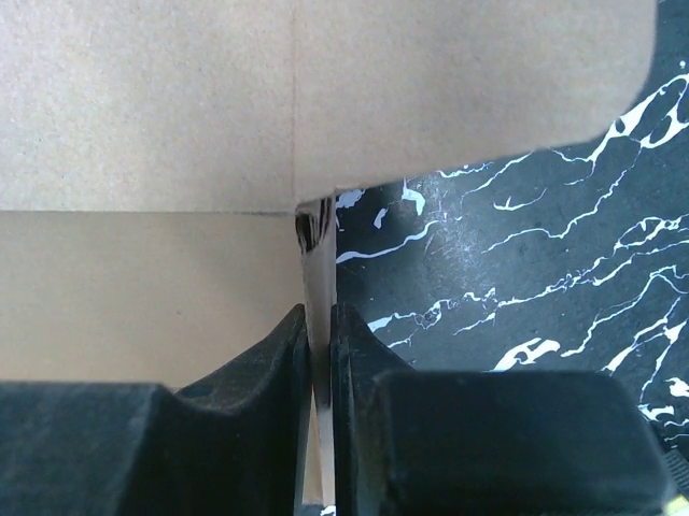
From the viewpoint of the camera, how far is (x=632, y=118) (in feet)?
0.679

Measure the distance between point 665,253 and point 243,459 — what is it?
24.6cm

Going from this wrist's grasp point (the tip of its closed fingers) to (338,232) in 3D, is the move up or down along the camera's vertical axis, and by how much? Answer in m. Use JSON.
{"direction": "up", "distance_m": 0.033}

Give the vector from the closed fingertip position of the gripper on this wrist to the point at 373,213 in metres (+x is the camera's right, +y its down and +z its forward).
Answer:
(0.023, -0.043, 0.078)

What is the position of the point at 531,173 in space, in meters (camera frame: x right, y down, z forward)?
(0.095, -0.045, 0.216)

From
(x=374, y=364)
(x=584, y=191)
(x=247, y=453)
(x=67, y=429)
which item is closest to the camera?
(x=67, y=429)

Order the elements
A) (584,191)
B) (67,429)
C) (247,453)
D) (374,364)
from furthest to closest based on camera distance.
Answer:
(584,191) > (374,364) > (247,453) > (67,429)

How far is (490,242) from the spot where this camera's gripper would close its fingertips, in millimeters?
118

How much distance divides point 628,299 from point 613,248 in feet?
0.098

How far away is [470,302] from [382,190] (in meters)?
0.079

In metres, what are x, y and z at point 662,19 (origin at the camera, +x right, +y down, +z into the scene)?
(0.149, -0.114, 0.197)

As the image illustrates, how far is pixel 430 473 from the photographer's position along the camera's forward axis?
0.117ft

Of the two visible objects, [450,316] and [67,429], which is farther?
[450,316]

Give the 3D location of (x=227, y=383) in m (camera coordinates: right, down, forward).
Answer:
(-0.021, 0.022, 0.076)

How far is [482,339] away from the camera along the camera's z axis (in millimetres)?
238

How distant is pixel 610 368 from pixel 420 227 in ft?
0.441

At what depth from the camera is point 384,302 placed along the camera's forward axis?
0.238 m

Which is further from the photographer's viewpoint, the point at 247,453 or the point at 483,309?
the point at 483,309

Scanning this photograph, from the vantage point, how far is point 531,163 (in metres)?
0.215

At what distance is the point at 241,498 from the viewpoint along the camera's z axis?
6.2 cm

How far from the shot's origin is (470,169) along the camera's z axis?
21.8cm

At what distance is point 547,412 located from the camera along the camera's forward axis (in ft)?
0.106

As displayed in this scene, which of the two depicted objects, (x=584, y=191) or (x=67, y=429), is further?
(x=584, y=191)

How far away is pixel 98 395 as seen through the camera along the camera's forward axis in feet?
0.106

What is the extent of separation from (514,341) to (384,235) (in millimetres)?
94

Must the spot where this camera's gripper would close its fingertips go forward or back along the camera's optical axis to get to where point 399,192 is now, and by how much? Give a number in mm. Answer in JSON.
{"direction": "forward", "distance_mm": 74}
